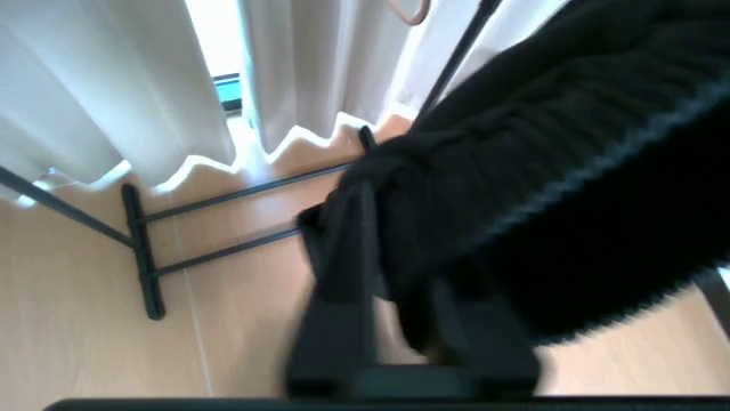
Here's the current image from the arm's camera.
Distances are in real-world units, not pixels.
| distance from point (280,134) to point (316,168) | 17.1 cm |
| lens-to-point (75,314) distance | 99.2 cm |
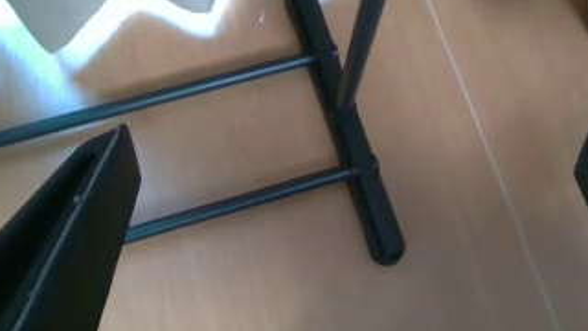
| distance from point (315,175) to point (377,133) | 10.8 cm |
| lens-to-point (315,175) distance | 75.9 cm |
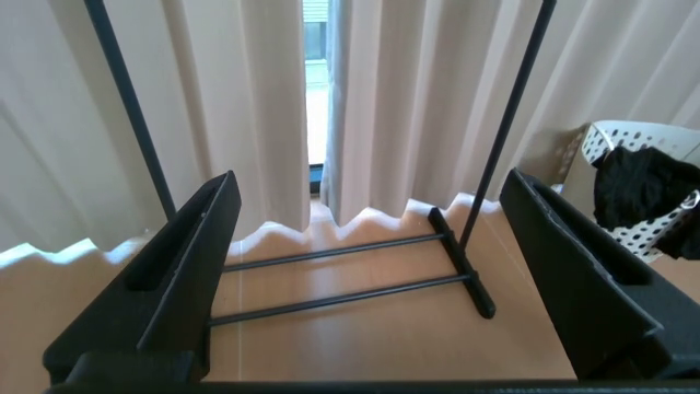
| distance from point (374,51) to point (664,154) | 79.8 cm |
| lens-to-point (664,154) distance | 92.7 cm |
